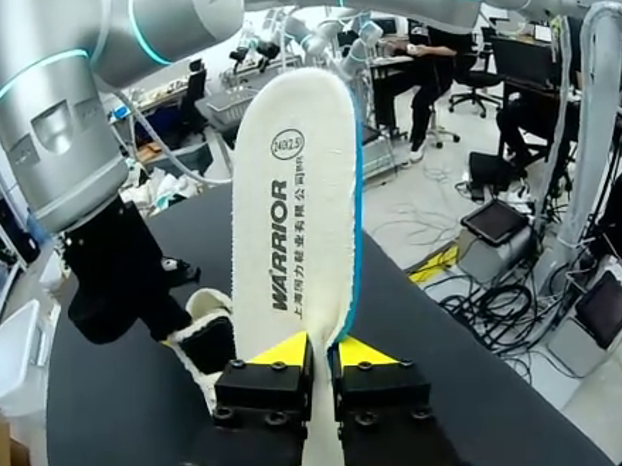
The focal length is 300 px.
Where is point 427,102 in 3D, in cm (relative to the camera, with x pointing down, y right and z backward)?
(-97.6, 86.2, -196.9)

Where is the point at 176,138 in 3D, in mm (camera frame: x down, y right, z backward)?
(-1255, -1810, -3579)

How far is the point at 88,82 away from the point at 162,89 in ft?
14.360

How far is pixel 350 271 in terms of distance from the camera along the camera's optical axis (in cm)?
10.8

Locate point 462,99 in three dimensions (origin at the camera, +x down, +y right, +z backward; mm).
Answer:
(-1585, 1789, -2977)

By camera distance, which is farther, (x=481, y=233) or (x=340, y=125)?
(x=481, y=233)

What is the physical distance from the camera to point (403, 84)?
2198 millimetres

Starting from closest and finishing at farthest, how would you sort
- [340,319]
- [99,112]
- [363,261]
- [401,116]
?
[340,319] → [99,112] → [363,261] → [401,116]

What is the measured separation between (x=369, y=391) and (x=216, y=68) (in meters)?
4.599

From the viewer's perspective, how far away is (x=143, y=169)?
134.2 cm

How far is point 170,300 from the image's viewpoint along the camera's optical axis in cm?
27.3

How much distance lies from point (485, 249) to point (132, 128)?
4.179m

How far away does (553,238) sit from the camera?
0.985 meters

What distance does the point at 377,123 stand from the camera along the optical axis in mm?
2405

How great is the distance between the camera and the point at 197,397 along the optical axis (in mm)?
329

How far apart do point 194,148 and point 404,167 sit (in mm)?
1498

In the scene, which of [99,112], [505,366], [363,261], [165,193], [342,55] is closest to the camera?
[99,112]

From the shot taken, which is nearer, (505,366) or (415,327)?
(505,366)

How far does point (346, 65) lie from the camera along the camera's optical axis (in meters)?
1.743

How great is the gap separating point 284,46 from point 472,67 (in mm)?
2752

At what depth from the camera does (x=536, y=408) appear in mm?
219

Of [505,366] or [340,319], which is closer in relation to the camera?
[340,319]

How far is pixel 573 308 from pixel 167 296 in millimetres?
1076
